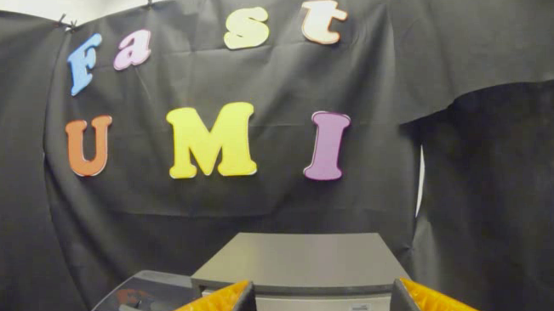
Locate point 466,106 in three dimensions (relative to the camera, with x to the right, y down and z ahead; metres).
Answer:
(0.508, -0.169, 0.610)

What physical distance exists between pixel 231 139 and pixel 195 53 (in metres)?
0.491

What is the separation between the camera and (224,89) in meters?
1.080

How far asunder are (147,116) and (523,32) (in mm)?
1292

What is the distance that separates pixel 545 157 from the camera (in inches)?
12.95

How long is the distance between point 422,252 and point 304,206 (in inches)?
20.09

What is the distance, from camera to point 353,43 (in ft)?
3.429

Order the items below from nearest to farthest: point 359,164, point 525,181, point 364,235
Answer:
point 525,181
point 364,235
point 359,164

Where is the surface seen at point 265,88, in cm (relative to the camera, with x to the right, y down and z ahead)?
(-5.4, -30.4, 106.4)

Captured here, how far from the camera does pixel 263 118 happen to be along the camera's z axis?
1062mm

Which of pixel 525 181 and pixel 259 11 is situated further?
pixel 259 11

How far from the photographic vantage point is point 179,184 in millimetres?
1089

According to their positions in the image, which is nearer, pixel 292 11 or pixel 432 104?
pixel 432 104

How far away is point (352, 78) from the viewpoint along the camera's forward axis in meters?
1.033

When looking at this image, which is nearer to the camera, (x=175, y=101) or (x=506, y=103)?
(x=506, y=103)

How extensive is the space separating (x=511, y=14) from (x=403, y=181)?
78.5cm

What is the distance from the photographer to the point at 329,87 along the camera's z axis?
41.19 inches

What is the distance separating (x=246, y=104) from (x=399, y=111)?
58.9 cm

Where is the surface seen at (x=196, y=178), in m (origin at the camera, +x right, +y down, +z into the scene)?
(-0.333, 0.102, 1.084)

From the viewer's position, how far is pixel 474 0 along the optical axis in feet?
1.281

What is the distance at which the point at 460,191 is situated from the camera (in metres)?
0.664

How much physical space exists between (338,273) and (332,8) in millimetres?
1193

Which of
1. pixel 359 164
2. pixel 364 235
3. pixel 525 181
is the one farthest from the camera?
pixel 359 164
